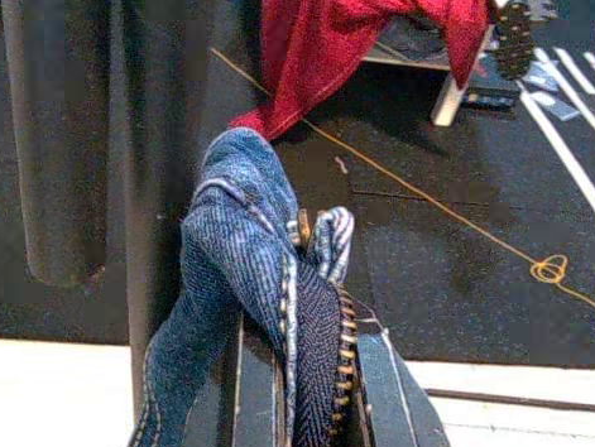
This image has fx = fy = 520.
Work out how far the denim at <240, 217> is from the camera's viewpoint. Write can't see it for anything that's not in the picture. Approx. 9 cm.
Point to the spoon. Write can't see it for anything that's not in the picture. can't see it
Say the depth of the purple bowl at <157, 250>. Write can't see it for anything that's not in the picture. can't see it
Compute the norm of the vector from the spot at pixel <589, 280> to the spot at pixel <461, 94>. Approx. 60 cm.
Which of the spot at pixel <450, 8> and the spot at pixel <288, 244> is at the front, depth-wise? The spot at pixel <288, 244>.
